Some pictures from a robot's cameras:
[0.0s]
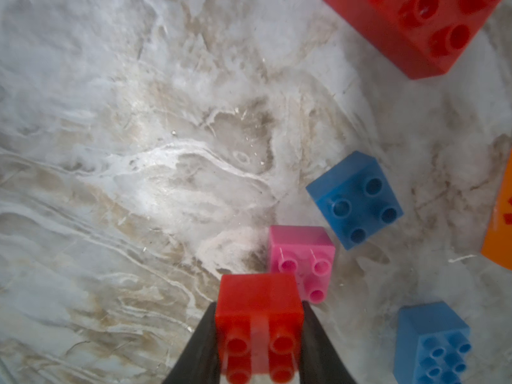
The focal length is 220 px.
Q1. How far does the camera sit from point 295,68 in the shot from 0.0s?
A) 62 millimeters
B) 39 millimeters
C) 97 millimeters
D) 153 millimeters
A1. C)

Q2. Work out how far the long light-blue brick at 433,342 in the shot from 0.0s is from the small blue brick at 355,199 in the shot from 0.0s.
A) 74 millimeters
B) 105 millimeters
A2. B)

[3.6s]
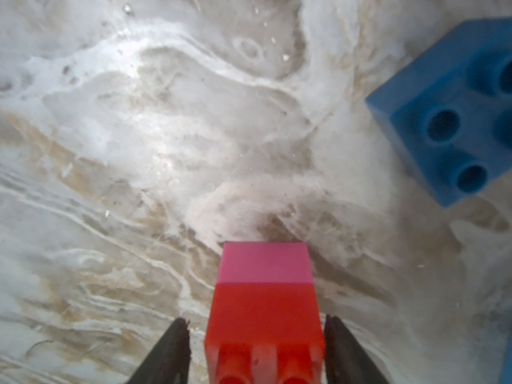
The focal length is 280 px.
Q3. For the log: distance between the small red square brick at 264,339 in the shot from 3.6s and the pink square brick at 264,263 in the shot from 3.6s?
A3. 25 millimeters

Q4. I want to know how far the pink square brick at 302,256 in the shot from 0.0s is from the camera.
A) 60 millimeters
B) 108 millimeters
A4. B)

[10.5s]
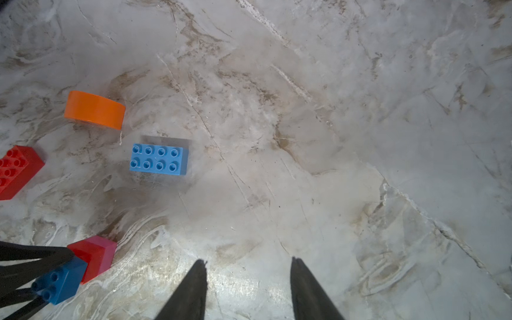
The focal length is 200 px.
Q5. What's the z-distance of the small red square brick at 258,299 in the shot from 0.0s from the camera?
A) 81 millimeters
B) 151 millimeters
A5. A)

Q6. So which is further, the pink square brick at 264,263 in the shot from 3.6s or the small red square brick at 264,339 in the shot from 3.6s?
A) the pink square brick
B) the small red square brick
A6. A)

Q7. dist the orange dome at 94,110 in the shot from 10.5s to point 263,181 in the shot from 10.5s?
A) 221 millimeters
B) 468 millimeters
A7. A)

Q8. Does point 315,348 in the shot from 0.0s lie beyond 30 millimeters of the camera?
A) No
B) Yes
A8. B)

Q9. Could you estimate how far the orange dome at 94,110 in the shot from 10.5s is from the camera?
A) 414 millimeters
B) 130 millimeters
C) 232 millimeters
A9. C)

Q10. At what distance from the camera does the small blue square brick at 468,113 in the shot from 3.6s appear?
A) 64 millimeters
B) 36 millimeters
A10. A)

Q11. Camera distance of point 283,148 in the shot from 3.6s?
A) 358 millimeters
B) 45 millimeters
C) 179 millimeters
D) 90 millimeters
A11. D)

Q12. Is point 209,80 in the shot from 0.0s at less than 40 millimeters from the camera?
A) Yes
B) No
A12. B)

